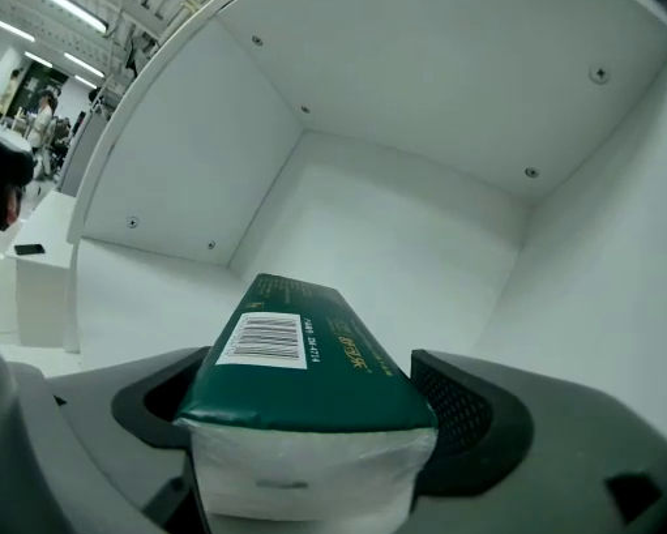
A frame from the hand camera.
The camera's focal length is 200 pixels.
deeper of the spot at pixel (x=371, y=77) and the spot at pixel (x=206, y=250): the spot at pixel (x=206, y=250)
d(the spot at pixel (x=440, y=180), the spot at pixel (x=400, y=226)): 8 cm
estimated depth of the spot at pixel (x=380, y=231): 26 cm
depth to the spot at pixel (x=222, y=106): 19 cm
